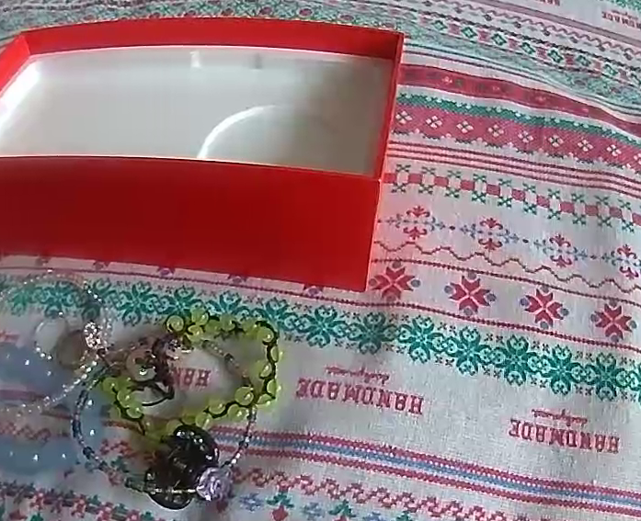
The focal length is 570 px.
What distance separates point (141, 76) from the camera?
23.6cm

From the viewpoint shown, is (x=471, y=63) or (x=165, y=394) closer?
(x=165, y=394)

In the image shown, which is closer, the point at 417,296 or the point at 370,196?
the point at 370,196

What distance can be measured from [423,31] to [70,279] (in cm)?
22.5

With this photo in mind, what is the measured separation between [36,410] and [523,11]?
0.365 metres

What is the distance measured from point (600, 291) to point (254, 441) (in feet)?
0.479

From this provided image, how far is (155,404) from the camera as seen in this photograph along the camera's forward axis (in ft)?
0.603

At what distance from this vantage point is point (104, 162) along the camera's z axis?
175mm

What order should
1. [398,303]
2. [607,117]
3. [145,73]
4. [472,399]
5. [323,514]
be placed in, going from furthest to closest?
[607,117] → [145,73] → [398,303] → [472,399] → [323,514]

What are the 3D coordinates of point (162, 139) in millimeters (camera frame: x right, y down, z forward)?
(-61, -49, 213)

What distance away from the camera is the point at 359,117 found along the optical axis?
21.0cm

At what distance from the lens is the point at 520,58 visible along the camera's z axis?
0.301 meters

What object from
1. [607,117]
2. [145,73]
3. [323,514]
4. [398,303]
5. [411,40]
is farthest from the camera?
[411,40]

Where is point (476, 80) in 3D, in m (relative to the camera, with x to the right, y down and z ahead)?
(0.078, -0.096, 0.277)

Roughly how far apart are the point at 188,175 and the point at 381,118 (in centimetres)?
7.5

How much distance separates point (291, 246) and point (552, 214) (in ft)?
0.386

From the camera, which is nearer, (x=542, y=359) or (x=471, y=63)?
(x=542, y=359)

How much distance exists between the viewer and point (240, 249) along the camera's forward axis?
0.203 m

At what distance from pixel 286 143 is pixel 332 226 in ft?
0.140

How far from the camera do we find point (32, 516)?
15.5 cm

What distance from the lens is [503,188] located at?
241 mm

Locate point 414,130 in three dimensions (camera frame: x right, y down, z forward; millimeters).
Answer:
(44, -64, 268)

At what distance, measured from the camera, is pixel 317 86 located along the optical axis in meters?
0.225
